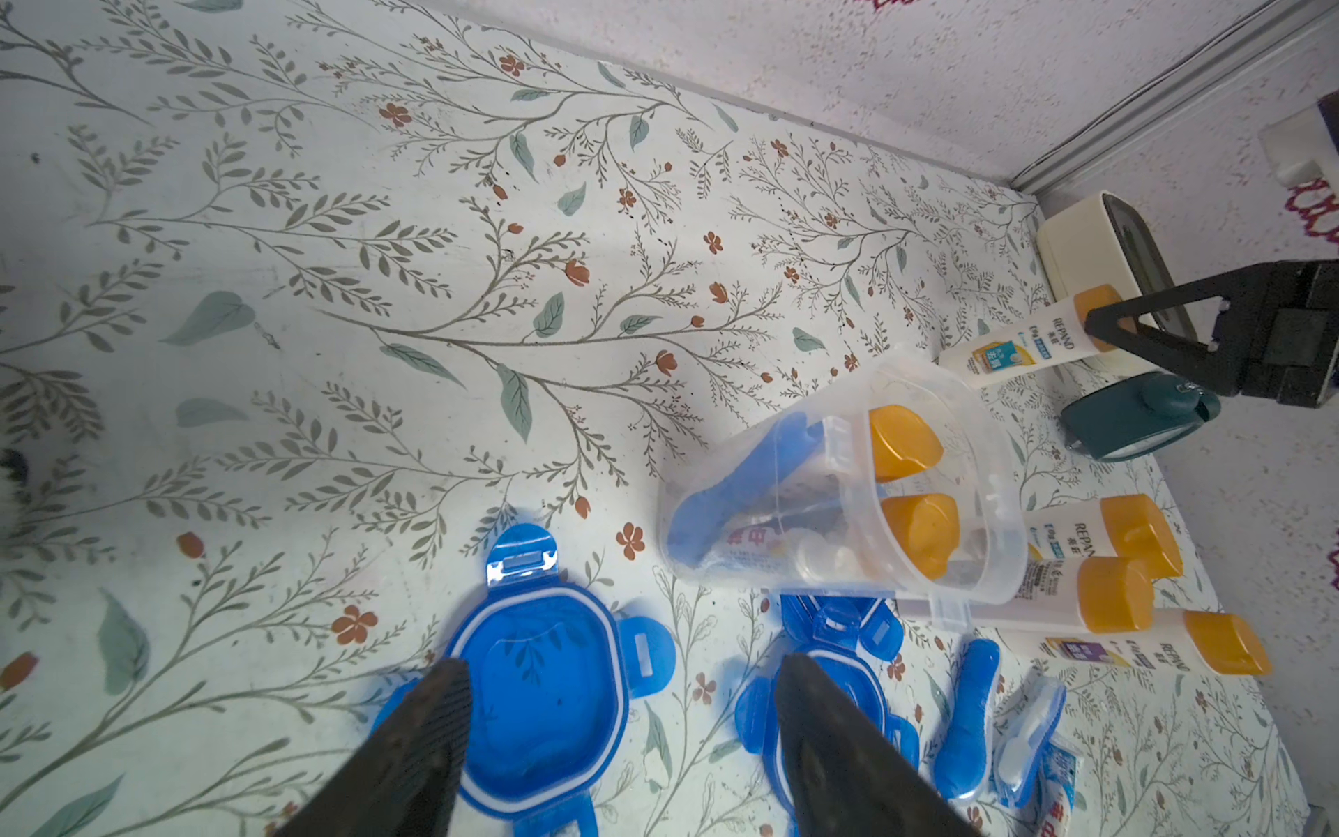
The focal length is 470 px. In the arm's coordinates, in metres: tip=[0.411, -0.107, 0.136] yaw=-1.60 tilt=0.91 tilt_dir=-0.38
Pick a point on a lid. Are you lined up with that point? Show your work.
Lid: at (1113, 579)
Going straight down, the gripper lands at: (519, 640)
Offset right in the image ≈ 0.260 m
Offset up in the image ≈ 0.023 m
Image right, in the arm's axes = (cos(yaw), sin(yaw)) = (cos(-1.60), sin(-1.60)) = (-0.029, -1.000)
Image up, in the arm's axes = (-sin(yaw), cos(yaw)) = (1.000, -0.029)
Move = offset right × image right + offset up × image up = 0.260 × (-0.029, -1.000) + 0.023 × (1.000, -0.029) = (0.015, -0.261) m
New position = tip + move = (0.411, -0.107) + (0.015, -0.261) = (0.426, -0.368) m
Distance to move = √(0.015² + (-0.261)²) = 0.261 m
Lined up (within 0.02 m)? 0.261 ≥ 0.02, so no
